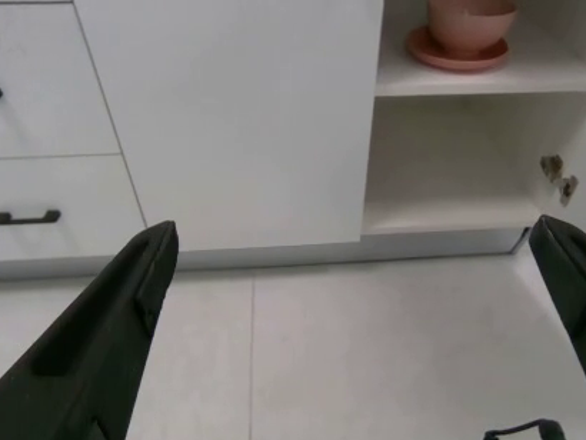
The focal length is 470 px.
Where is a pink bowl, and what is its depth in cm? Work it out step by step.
Location: (470, 23)
Edges: (429, 28), (508, 28)
Apparent span = 508 - 429 = 79 px
Real span ≈ 12.1 cm
Depth = focal length * real span / apparent span = 470 * 12.1 / 79 = 72.0 cm
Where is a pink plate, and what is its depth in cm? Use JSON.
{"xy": [426, 50], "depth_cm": 76.0}
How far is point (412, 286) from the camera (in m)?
0.944
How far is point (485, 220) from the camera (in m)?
0.913
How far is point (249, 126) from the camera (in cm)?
70.5
